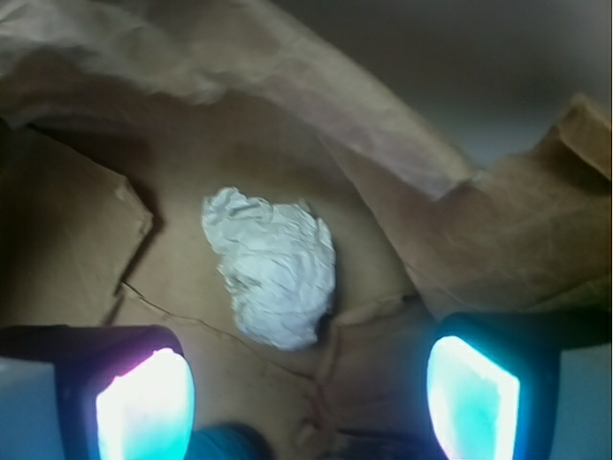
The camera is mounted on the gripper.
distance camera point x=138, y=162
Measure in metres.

0.155 metres

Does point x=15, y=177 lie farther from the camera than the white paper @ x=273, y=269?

yep

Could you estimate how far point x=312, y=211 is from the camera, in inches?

5.6 inches

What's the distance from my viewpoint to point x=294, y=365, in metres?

0.138 metres

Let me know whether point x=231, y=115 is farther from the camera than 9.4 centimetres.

yep

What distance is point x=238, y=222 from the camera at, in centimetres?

11.6 centimetres

